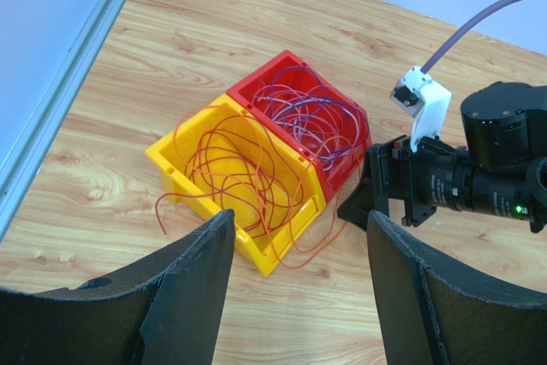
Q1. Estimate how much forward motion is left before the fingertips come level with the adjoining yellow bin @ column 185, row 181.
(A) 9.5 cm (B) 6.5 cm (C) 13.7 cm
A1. C

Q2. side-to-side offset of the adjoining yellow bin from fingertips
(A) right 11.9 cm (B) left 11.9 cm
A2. B

